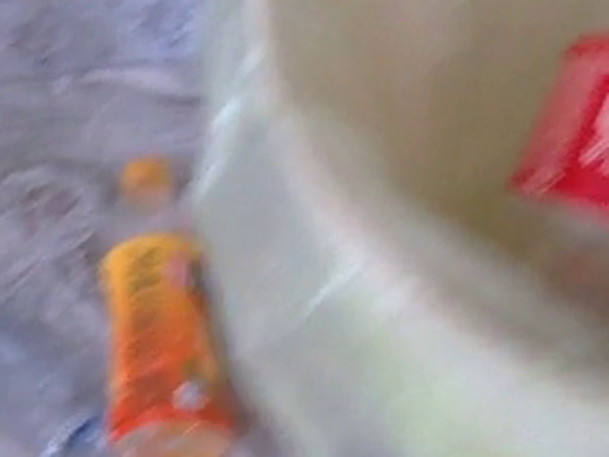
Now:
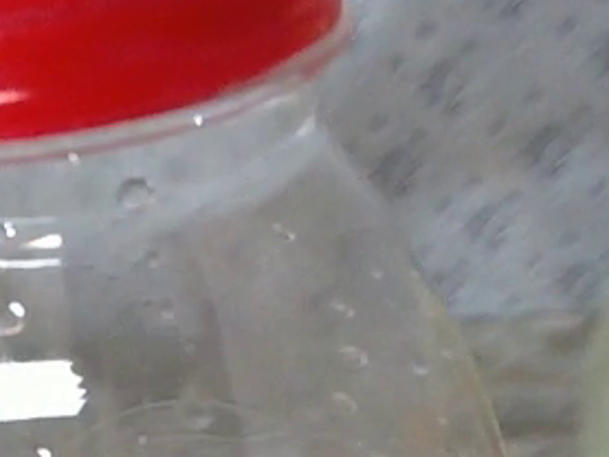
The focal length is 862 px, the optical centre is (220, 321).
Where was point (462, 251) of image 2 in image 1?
out of view
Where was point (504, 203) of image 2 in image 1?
out of view
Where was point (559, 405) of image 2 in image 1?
hidden
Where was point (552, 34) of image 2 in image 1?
out of view
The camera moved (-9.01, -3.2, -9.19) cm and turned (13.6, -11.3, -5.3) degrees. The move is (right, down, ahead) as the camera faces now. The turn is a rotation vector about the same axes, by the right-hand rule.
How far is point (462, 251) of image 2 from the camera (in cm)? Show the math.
In image 1: out of view, so can't triangulate
Depth by eye ≈ 70.9 cm
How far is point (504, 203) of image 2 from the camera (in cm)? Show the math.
In image 1: out of view, so can't triangulate
Depth by eye ≈ 66.0 cm
